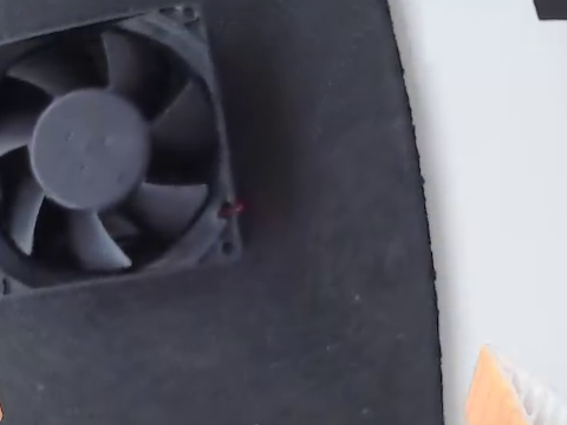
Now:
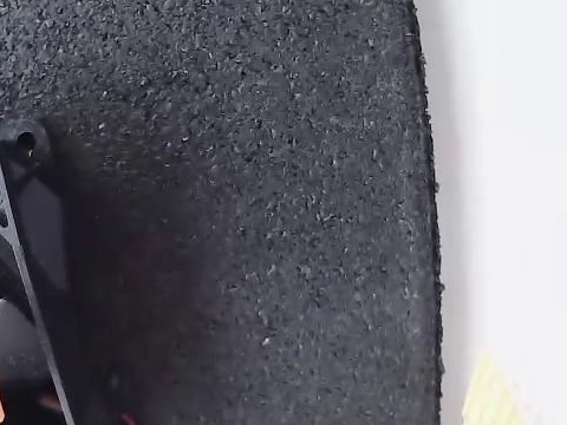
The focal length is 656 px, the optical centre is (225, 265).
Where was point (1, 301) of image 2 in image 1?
[189, 85]
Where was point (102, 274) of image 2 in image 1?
[227, 108]
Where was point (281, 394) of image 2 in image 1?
[330, 186]
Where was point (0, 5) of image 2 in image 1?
out of view
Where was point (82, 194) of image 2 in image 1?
[218, 63]
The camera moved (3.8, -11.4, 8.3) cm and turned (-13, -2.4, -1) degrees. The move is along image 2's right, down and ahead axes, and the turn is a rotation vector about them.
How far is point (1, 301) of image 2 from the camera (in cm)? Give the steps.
Match in image 1: (189, 85)
Lens distortion: too large to triangulate
Depth ≈ 11.1 cm
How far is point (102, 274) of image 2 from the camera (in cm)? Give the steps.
Match in image 1: (227, 108)
Lens distortion: small
Corrected for the turn = (227, 108) rotated by (13, 2.4, 1) degrees = (260, -61)
Parallax in y = -61 - 274 = -335 px
Pixels from centre = -61 - 265 = -326 px
Depth = (focal length · move down - pixels from centre · move ahead) / parallax = (656 · (-11.4) - (-326) · 8.3) / (-335) = (-7478.4 - (-2705.8)) / (-335) = -4772.6 / (-335) = 14.2 cm
